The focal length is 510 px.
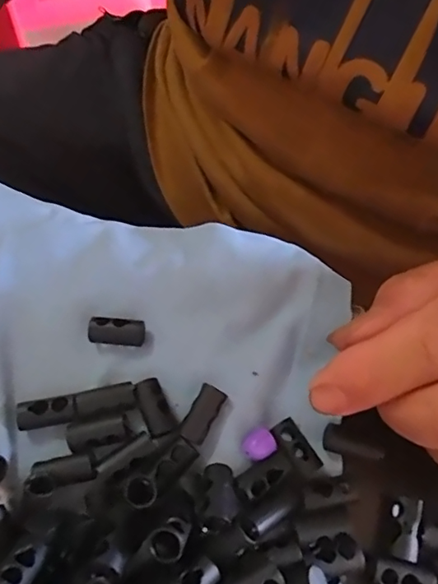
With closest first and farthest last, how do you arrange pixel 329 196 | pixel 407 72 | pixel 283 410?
pixel 283 410 → pixel 407 72 → pixel 329 196

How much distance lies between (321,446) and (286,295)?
53mm

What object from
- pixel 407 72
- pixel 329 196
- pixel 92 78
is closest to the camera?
pixel 407 72

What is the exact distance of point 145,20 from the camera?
0.37 m

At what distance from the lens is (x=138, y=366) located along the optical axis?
171 millimetres

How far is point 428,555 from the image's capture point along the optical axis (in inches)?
5.89

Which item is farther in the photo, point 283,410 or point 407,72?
point 407,72

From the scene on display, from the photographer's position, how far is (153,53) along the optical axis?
0.34m

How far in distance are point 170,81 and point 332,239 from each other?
142 millimetres

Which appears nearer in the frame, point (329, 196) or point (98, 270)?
point (98, 270)

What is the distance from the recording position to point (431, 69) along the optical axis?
0.617 ft

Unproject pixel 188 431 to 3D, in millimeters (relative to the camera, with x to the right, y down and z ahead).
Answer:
(-9, 43, 158)

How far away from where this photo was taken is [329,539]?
0.15 m

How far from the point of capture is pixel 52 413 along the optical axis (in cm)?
15.8

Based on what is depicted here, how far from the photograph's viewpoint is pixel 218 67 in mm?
251

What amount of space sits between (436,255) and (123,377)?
15.6 centimetres

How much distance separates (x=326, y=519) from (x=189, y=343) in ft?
0.23

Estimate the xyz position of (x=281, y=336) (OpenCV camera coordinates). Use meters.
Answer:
(0.022, 0.016, 0.178)

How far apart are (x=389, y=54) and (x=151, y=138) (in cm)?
16.7

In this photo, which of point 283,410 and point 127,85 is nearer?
point 283,410

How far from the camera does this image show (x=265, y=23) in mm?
211

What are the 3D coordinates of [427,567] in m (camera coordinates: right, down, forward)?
(0.061, 0.080, 0.148)
